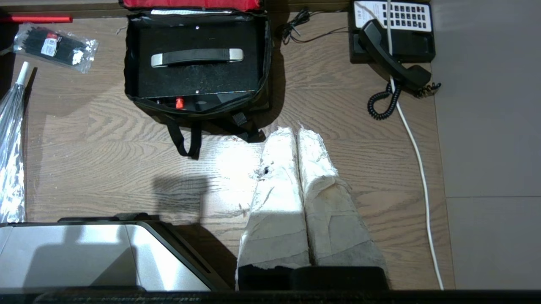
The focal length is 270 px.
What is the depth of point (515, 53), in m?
0.470
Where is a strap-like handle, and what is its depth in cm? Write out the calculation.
Position in the image: (200, 55)
Opposite edges: (151, 60), (243, 53)
Size in the image = √((243 - 151)² + (60 - 53)²) = 92 px
True size ≈ 20.0 cm
Depth = focal length · true size / size in the image = 270 · 20.0 / 92 = 58.7 cm
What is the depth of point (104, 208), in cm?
69.2
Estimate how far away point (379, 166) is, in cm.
68.9
